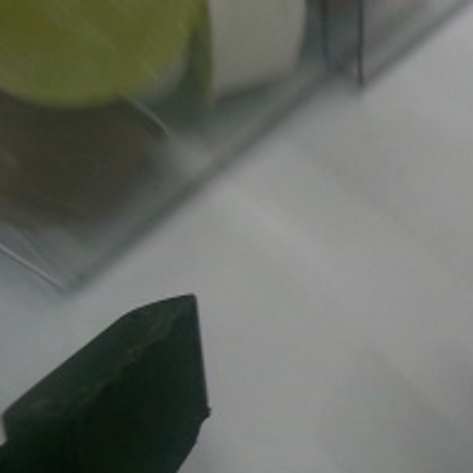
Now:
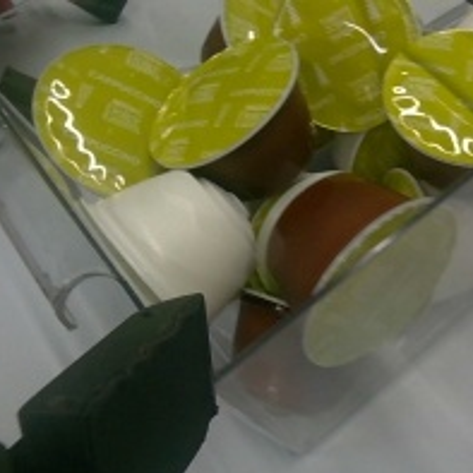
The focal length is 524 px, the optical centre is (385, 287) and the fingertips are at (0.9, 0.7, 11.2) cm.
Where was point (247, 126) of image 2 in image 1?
out of view
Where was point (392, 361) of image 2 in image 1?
[187, 165]
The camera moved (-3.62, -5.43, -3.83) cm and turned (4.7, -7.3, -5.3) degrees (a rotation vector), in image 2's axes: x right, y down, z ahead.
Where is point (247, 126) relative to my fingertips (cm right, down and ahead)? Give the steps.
Match in image 1: out of view, so can't triangulate
Estimated depth ~ 14.3 cm
Right of the camera = (x - centre x) * depth / focal length = (247 - 385) * 14.3 / 524 = -3.8 cm
Down from the camera = (y - centre y) * depth / focal length = (126 - 287) * 14.3 / 524 = -4.4 cm
Offset = (right, down, depth) - fingertips = (-3.8, -4.4, 14.3) - (0.9, 0.7, 11.2) = (-4.7, -5.1, 3.1) cm
Is that point where the fingertips would close? no
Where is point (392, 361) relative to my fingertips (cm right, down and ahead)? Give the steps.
Match in image 1: (187, 165)
Lens distortion: small
Corrected for the turn = (187, 165) rotated by (-4.7, 7.3, 5.3) degrees = (272, 199)
Disparity in y = 199 - 361 = -162 px
Pixels from centre = 199 - 287 = -88 px
Depth = (focal length * move down - pixels from centre * move ahead) / disparity = (524 * (-5.43) - (-88) * (-3.83)) / (-162) = (-2845.32 - 337.04) / (-162) = -3182.36 / (-162) = 19.6 cm
Right of the camera = (x - centre x) * depth / focal length = (392 - 385) * 19.6 / 524 = 0.3 cm
Down from the camera = (y - centre y) * depth / focal length = (361 - 287) * 19.6 / 524 = 2.8 cm
Offset = (right, down, depth) - fingertips = (0.3, 2.8, 19.6) - (0.9, 0.7, 11.2) = (-0.6, 2.1, 8.4) cm
Is that point where the fingertips would close? no
